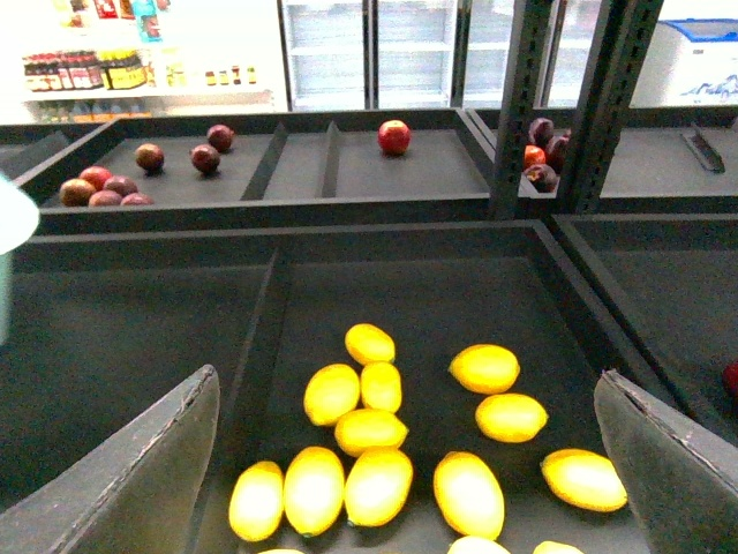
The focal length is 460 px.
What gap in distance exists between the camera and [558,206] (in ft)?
3.199

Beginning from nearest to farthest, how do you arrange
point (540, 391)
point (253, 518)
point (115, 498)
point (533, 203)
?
point (115, 498), point (253, 518), point (540, 391), point (533, 203)

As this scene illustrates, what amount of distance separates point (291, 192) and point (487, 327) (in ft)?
2.265

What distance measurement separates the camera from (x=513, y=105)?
2.705ft

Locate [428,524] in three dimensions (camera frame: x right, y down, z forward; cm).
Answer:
(6.4, 26.3, 49.7)

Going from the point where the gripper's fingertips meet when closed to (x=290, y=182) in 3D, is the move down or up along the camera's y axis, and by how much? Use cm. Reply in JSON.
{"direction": "up", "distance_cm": 29.8}

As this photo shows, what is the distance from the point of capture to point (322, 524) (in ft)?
1.523

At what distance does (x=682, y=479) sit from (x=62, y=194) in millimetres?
1359

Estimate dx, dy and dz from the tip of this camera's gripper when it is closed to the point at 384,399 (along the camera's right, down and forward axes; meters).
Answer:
(0.011, 0.126, 0.483)

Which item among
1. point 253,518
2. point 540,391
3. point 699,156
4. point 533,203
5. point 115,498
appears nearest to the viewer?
point 115,498

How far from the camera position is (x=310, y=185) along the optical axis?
4.141 ft

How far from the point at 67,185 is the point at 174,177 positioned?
0.907ft

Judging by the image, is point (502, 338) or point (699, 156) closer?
point (502, 338)

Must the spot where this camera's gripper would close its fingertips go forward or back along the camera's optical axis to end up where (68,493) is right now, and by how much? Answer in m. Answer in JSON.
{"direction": "back", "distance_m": 0.036}

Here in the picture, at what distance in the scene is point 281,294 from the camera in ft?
2.645

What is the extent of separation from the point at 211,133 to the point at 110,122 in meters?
0.418

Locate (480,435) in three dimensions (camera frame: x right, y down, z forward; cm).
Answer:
(14.1, 19.5, 58.2)

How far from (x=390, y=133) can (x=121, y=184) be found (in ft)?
2.511

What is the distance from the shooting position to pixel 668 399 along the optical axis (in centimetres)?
55.4

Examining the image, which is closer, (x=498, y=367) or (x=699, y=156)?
(x=498, y=367)

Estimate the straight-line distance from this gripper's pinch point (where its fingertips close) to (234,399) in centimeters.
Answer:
49.6

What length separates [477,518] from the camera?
1.482 ft

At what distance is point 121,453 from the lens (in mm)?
73

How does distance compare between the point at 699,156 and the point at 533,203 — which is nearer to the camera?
the point at 533,203

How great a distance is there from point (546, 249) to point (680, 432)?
0.823 meters

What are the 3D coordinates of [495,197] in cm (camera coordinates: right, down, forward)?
(25.6, -17.2, 93.4)

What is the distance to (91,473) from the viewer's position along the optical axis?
0.069 meters
